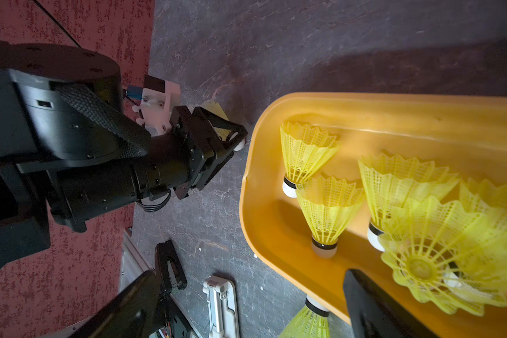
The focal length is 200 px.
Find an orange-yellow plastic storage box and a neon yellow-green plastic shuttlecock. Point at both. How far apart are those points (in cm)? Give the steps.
Orange-yellow plastic storage box: at (473, 134), depth ≈ 14.5 cm
Neon yellow-green plastic shuttlecock: at (437, 253), depth ≈ 14.9 cm
Difference in the image plane ≈ 8.7 cm
Depth difference = 14.9 - 14.5 = 0.4 cm
Distance = sqrt(difference in the image plane^2 + depth difference^2) = sqrt(8.7^2 + 0.4^2) = 8.7 cm
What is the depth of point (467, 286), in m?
0.139
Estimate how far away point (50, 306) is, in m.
0.571
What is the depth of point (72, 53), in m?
0.135
